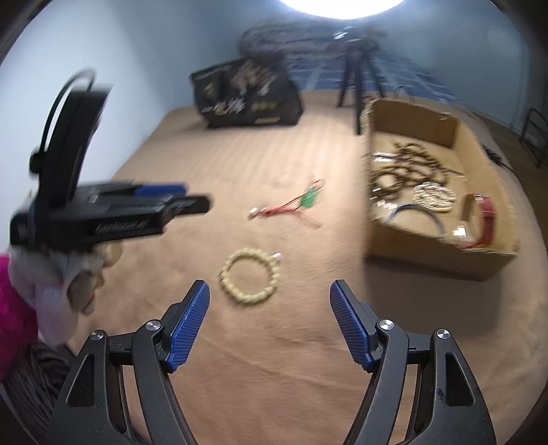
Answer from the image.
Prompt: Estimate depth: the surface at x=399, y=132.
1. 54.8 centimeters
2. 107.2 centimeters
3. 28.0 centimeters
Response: 3.

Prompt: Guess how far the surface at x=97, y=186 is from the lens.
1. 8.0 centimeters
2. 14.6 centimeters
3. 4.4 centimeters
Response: 2.

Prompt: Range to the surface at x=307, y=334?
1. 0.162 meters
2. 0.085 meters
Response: 1.

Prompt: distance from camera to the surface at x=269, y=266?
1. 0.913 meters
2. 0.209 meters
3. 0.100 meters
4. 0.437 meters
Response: 2.

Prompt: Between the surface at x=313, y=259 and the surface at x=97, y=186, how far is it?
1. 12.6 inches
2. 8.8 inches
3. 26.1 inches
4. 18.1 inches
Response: 2.

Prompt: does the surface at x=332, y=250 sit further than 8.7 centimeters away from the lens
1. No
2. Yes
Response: 2.

